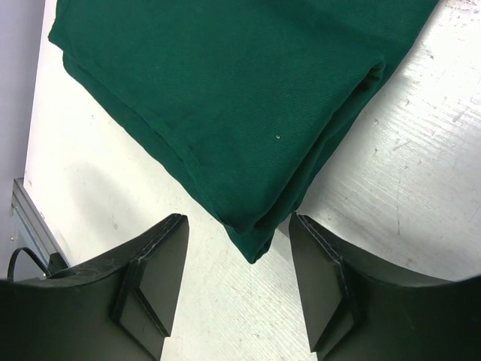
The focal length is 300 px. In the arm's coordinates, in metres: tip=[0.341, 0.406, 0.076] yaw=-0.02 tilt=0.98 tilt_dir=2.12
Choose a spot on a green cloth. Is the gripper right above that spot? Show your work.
Green cloth: at (241, 93)
Where the gripper would land: (252, 211)
Offset right in the picture ≈ -0.014 m
Offset up in the picture ≈ 0.066 m
Picture right, in the arm's axes = (cos(yaw), sin(yaw)) = (cos(-0.02), sin(-0.02)) = (1.000, -0.020)
Picture up, in the arm's axes = (-sin(yaw), cos(yaw)) = (0.020, 1.000)
Move = offset right × picture right + offset up × picture up = -0.014 × (1.000, -0.020) + 0.066 × (0.020, 1.000) = (-0.013, 0.066) m
Goal = tip + move = (0.341, 0.406) + (-0.013, 0.066) = (0.328, 0.472) m
Length of the move = √((-0.013)² + 0.066²) = 0.067 m
Lined up (within 0.02 m)? 0.067 ≥ 0.02, so no
